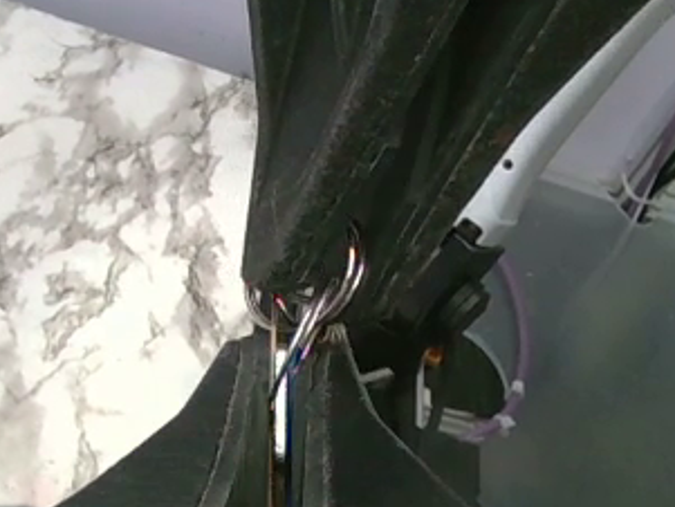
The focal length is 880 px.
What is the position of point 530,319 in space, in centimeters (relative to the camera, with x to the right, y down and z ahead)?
(14.6, 5.0, 66.9)

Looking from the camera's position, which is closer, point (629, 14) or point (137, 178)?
point (629, 14)

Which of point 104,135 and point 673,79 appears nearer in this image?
point 104,135

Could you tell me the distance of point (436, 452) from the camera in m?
0.553

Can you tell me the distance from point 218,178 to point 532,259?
26.2 centimetres

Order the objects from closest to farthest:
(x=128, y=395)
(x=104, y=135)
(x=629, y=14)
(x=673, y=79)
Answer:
(x=629, y=14) < (x=128, y=395) < (x=104, y=135) < (x=673, y=79)

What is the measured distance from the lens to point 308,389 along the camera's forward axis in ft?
0.391

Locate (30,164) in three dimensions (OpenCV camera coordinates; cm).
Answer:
(-21.1, -6.1, 60.2)

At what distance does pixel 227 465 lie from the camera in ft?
0.297

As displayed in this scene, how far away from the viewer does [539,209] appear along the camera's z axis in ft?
2.520

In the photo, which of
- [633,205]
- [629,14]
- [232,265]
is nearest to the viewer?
[629,14]

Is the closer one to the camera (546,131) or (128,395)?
(546,131)

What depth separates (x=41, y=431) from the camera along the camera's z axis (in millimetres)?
473

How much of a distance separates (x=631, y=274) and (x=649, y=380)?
0.114 m

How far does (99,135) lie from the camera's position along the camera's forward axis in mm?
645

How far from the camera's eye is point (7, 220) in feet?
1.846

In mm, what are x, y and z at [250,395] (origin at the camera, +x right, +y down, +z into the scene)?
(-11, 18, 112)

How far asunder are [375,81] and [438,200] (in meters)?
0.023

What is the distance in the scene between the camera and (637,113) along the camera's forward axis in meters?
0.774

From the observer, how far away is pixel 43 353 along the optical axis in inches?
19.91

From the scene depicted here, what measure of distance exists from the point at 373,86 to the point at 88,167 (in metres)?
0.532

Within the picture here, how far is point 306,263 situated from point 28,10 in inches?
26.27

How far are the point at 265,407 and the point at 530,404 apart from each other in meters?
0.522
